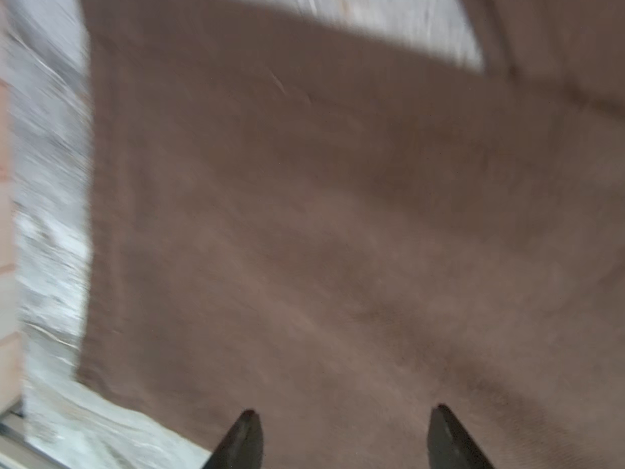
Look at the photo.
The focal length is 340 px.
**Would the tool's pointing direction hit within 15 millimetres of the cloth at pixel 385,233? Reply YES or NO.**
NO

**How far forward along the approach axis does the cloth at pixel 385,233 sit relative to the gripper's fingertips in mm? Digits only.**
69

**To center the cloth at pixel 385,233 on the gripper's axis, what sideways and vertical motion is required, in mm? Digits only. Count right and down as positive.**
(20, -22)

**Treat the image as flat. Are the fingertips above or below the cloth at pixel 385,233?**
below

